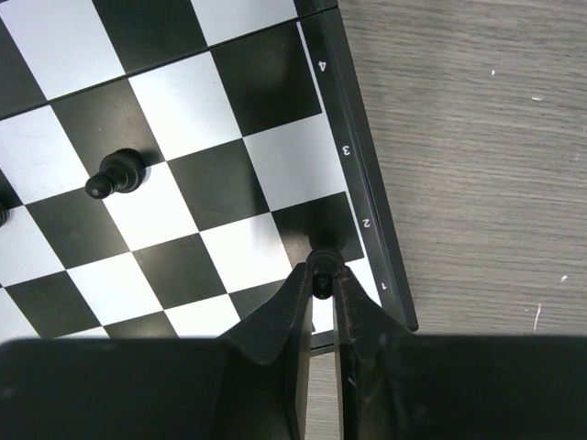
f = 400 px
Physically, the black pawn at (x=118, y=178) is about 2.2 centimeters in length.
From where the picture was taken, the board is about 14.1 centimeters away.
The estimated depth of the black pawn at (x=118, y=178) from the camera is 14.4 centimeters.
